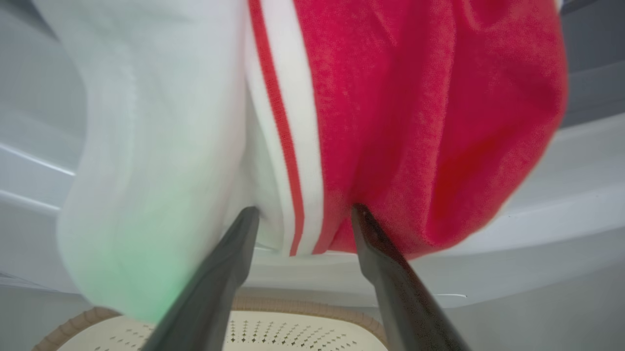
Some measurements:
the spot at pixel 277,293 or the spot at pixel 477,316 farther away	the spot at pixel 477,316
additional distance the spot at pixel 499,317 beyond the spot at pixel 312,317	7 inches
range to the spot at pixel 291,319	8 inches
